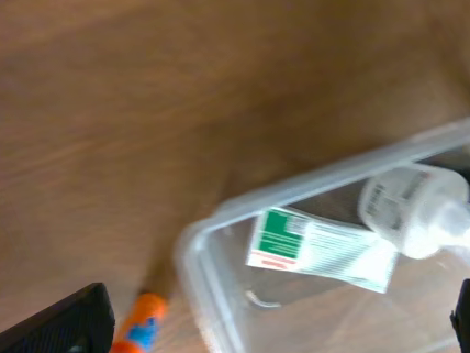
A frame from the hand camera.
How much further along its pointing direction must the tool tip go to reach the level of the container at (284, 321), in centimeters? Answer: The container at (284, 321): 16.4 cm.
